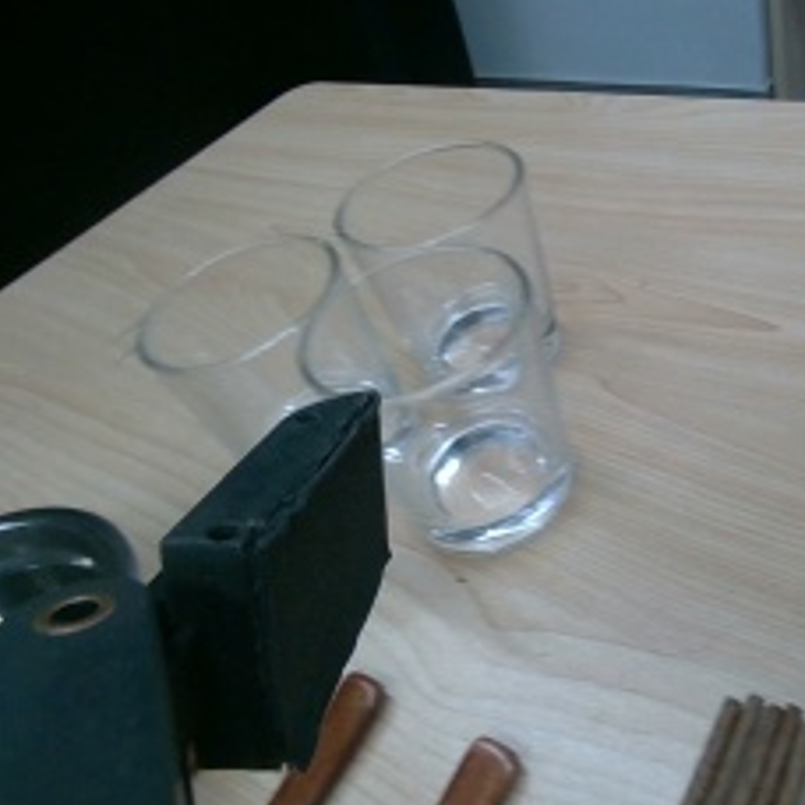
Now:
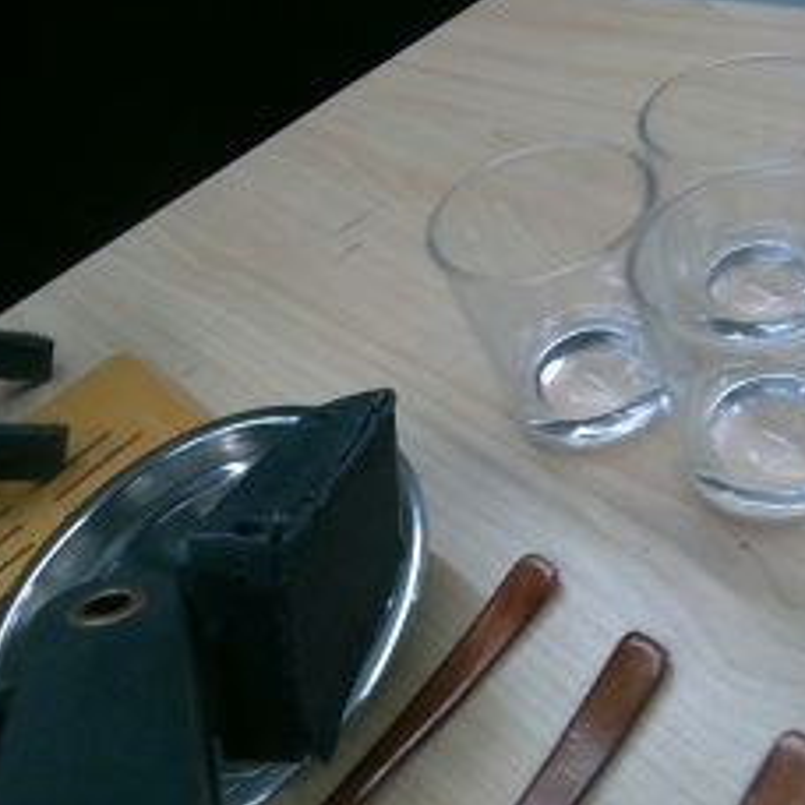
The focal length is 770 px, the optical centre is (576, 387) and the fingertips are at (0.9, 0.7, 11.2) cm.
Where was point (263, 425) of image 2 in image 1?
[3, 532]
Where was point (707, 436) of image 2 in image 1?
[432, 484]
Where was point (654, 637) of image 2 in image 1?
[373, 674]
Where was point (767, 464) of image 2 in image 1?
[488, 502]
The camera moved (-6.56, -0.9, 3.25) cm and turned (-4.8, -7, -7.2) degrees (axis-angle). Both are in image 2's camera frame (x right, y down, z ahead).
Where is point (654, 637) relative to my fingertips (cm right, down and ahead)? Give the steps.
Same point in image 1: (373, 674)
Lens distortion: small
Corrected for the turn = (373, 674) rotated by (4.8, 7, 7.2) degrees = (446, 576)
Parallax in x = 446 - 654 = -208 px
Pixels from centre = 446 - 576 = -130 px
Depth = (focal length * move right - pixels from centre * move ahead) / parallax = (770 * (-6.56) - (-130) * 3.25) / (-208) = (-5051.2 - (-422.5)) / (-208) = -4628.7 / (-208) = 22.3 cm
Right of the camera = (x - centre x) * depth / focal length = (654 - 576) * 22.3 / 770 = 2.3 cm
Down from the camera = (y - centre y) * depth / focal length = (637 - 387) * 22.3 / 770 = 7.2 cm
From the fingertips = (right, down, depth) - fingertips = (2.3, 7.2, 22.3) - (0.9, 0.7, 11.2) = (1.4, 6.5, 11.1) cm
Is that point where the fingertips would close? no
